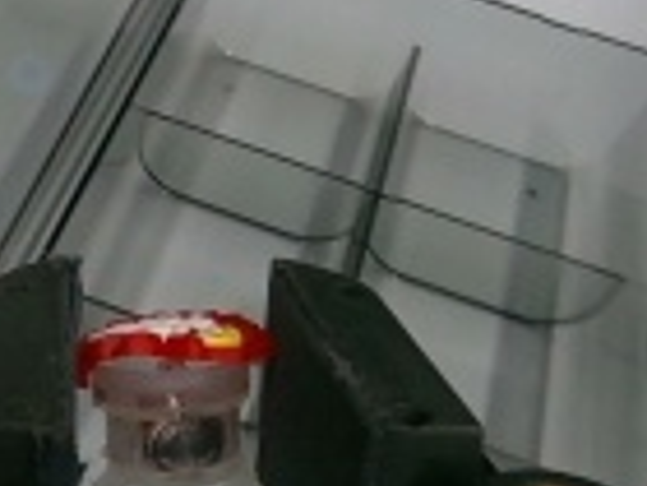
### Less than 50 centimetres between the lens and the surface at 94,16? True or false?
True

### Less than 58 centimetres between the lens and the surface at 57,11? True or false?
True

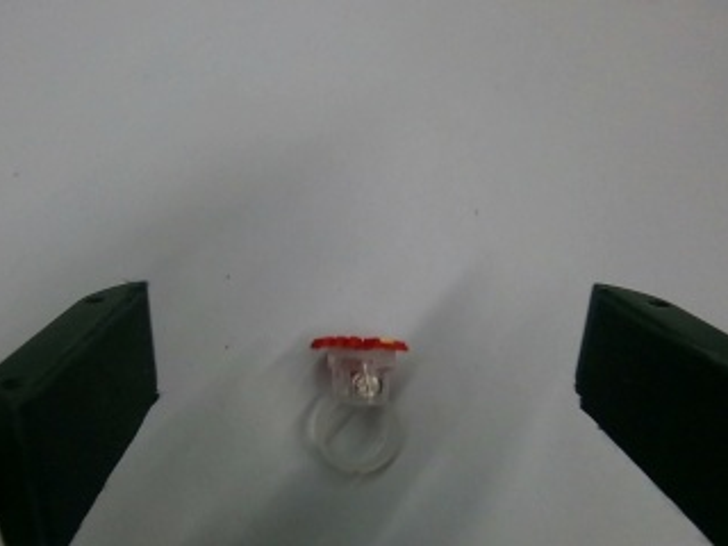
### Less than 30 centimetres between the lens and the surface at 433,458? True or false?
True

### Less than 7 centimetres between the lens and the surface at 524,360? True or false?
False

